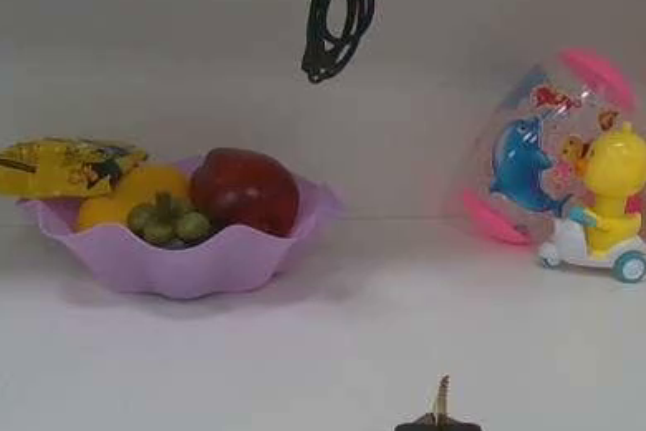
What length does the pink toy ball at pixel (519,184) have? Give it in centimeters. 17.8
What's the distance between the purple fruit bowl at pixel (239,259) and the pink toy ball at pixel (519,184)? Give it in centimeters. 25.0
Figure out whether the purple fruit bowl or the pink toy ball at pixel (519,184) is nearer the camera. purple fruit bowl
